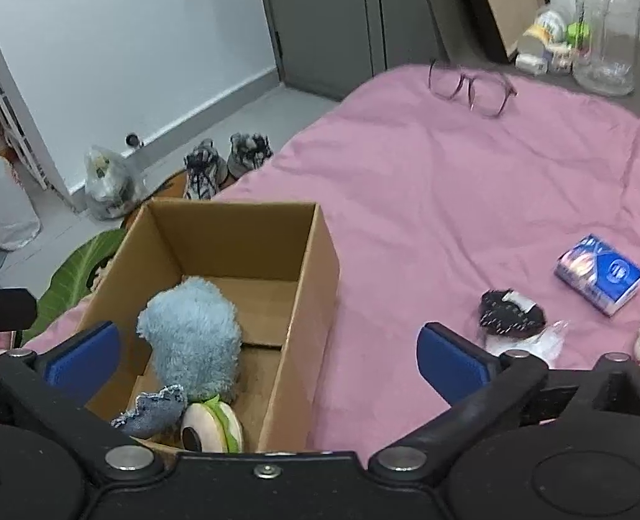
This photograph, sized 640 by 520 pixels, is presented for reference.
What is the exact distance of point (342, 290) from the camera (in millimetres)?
408

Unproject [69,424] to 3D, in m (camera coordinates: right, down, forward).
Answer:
(-0.038, 0.027, 0.062)

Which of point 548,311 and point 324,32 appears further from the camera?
point 324,32

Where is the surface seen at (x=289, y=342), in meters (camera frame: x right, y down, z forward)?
(-0.017, 0.048, 0.268)

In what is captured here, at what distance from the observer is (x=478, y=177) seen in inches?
18.62

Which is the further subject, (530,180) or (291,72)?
(291,72)

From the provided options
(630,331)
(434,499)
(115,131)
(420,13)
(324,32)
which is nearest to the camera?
(434,499)

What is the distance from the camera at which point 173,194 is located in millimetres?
1300

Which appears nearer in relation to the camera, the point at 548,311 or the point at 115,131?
the point at 548,311

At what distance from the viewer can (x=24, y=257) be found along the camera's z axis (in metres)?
1.193

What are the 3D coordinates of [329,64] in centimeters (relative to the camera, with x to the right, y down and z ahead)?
(4.2, -67.7, 152.0)

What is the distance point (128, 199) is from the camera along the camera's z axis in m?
1.258

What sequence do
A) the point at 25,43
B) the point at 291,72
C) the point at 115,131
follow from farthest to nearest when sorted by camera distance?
1. the point at 291,72
2. the point at 115,131
3. the point at 25,43

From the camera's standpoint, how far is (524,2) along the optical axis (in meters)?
0.785

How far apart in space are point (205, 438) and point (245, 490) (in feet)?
0.825

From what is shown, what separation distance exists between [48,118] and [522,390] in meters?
1.386

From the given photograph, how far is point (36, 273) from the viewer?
3.752ft

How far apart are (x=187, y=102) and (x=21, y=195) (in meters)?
0.641

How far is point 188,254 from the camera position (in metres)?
0.414

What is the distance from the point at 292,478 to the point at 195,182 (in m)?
1.209

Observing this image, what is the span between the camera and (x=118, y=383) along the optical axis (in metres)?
0.334

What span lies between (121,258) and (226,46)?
4.472ft

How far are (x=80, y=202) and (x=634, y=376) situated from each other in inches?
57.85
